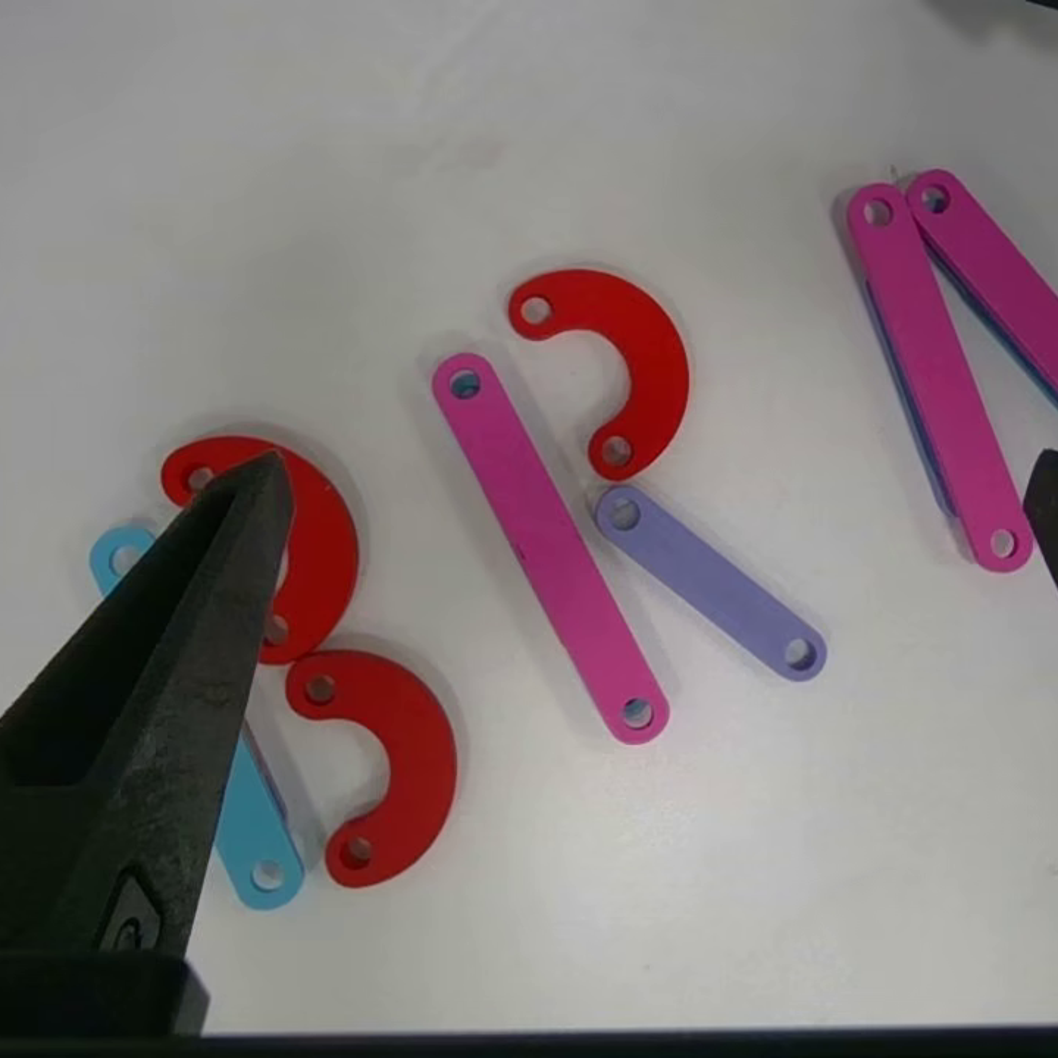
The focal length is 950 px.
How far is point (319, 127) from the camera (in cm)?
29.6
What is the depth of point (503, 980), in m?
0.293
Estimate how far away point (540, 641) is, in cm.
29.7
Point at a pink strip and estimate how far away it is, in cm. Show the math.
Pixel: (468, 391)
Opposite edges: (449, 357), (650, 740)
Span in pixels = √((650 − 449)² + (740 − 357)²) = 433 px
Physical span ≈ 13.2 cm
Distance from the camera = focal length × physical span ÷ span in pixels = 950 × 13.2 ÷ 433 = 29.0 cm
